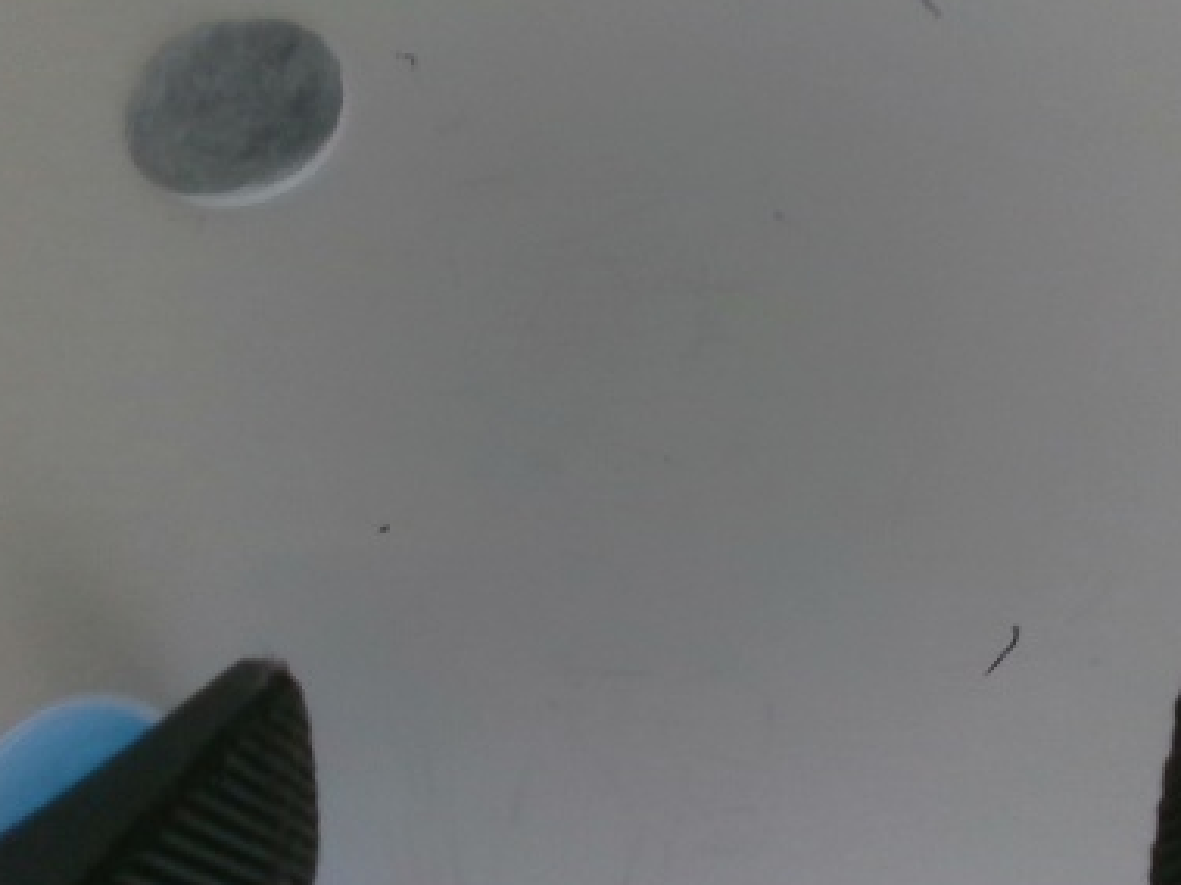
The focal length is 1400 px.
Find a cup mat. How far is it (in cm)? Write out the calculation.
Position in the image: (235, 107)
Endpoints: (126, 112), (341, 112)
Span in the image = 341 - 126 = 215 px
Real span ~ 9.2 cm
Distance from the camera = focal length * real span / span in the image = 1400 * 9.2 / 215 = 59.9 cm
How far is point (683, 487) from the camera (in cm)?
48.0
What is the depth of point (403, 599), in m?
0.476
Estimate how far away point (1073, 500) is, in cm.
46.0
